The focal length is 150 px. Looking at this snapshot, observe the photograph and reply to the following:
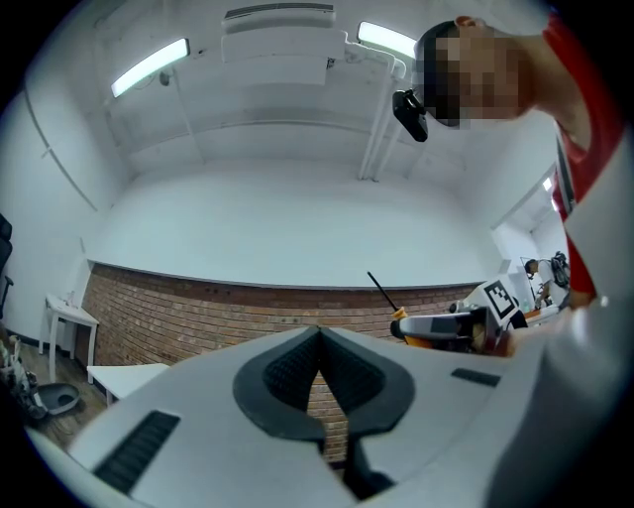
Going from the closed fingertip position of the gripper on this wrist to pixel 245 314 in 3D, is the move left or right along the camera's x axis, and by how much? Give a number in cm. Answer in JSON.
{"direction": "left", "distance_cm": 53.5}

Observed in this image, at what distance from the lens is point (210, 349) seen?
83.4 cm

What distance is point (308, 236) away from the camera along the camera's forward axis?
122.7 centimetres

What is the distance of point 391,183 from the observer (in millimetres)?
1818

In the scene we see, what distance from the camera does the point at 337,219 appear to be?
1.355 m

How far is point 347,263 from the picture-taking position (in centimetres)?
114.5

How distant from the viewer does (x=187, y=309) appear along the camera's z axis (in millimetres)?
939

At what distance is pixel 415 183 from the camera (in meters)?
1.951

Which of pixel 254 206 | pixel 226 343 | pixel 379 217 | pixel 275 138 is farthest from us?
pixel 275 138

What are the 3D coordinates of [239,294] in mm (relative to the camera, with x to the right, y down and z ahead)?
(-600, 316, 1063)

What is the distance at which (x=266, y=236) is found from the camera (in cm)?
118.2

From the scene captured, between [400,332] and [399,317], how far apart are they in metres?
0.023

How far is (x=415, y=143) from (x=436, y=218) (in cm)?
106.2

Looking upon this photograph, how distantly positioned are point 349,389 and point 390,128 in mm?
2180

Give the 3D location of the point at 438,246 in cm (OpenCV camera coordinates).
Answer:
(132.2, -7.4, 136.7)

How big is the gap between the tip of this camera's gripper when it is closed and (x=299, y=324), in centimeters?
102.1

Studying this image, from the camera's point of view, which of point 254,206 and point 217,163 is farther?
point 217,163

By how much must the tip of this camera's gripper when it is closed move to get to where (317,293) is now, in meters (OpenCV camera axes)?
(-0.003, 0.256, 1.029)

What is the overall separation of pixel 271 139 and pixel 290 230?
134.5 centimetres

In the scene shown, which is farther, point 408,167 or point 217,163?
point 408,167

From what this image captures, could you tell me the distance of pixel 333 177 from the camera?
1697 mm

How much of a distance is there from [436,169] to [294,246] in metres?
2.502

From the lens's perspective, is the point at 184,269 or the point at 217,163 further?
the point at 217,163

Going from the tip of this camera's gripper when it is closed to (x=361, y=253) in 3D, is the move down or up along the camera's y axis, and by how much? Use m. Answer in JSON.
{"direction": "up", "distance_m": 0.052}

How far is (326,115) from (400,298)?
2.109 m

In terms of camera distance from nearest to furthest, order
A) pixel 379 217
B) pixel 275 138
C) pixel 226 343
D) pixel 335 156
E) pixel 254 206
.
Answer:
pixel 226 343 → pixel 254 206 → pixel 379 217 → pixel 275 138 → pixel 335 156

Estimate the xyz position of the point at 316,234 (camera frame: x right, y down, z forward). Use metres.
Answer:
(-0.002, -0.158, 1.246)
